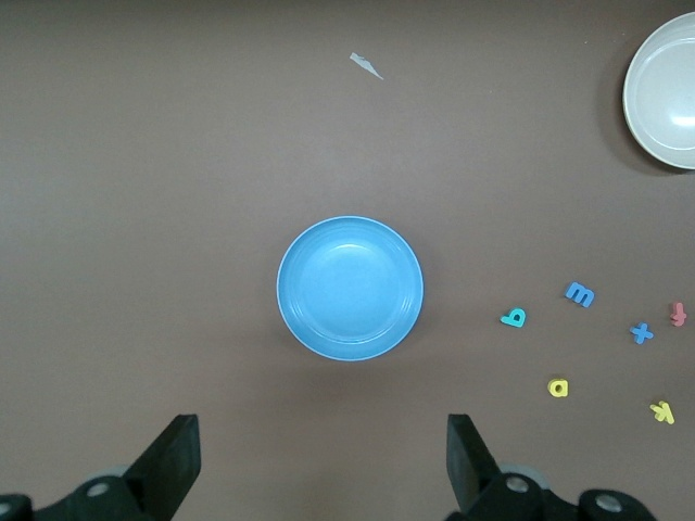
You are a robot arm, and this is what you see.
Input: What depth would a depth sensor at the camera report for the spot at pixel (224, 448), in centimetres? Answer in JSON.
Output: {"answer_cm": 61.7}
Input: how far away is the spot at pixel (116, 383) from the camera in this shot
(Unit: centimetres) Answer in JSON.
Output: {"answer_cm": 61.3}
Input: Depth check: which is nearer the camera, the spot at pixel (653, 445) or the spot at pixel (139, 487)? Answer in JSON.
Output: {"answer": "spot at pixel (139, 487)"}
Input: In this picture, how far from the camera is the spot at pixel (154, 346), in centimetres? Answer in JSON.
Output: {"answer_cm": 60.7}
